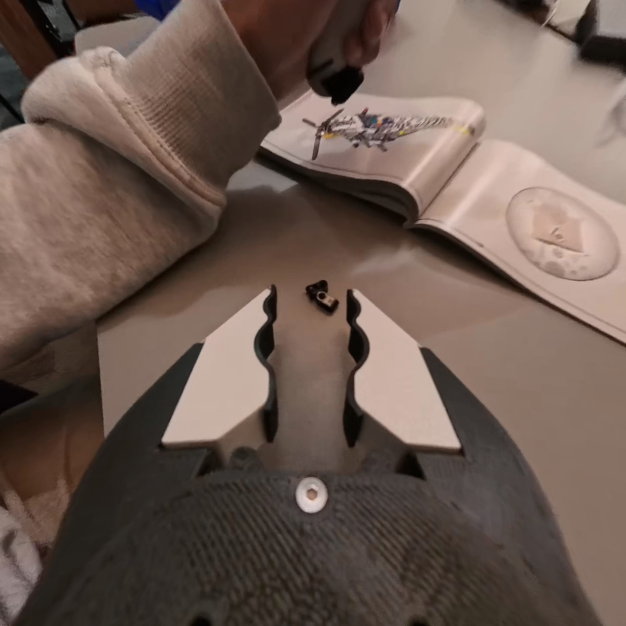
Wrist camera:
Depth to the point at [132, 257], please. Answer: 6.6 inches.
If I'm looking through this camera, how far away is the point at [93, 213]? Answer: 6.0 inches.
What's the distance from my viewpoint to the point at [83, 284]? Answer: 6.3 inches.
Distance between the point at [249, 124] and the point at [284, 36] please Answer: 1.7 inches.
I'm trying to tell which is farther from the camera, the point at [406, 130] or the point at [284, 36]. Answer: The point at [406, 130].
I need to know if the point at [605, 77] is closer than 5.7 inches to the camera. Reply YES or NO. Answer: NO.
